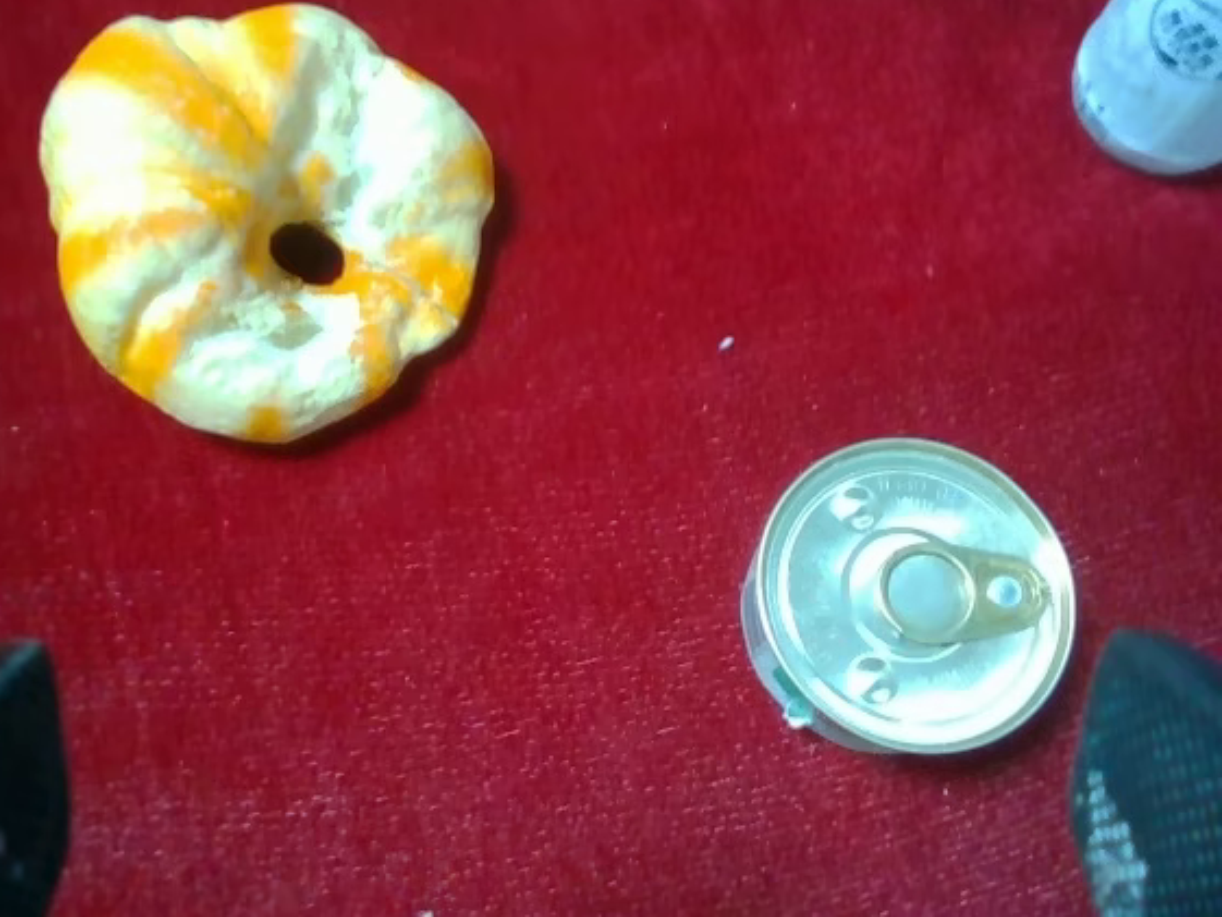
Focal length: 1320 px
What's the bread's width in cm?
10.1
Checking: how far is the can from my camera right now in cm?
27.6
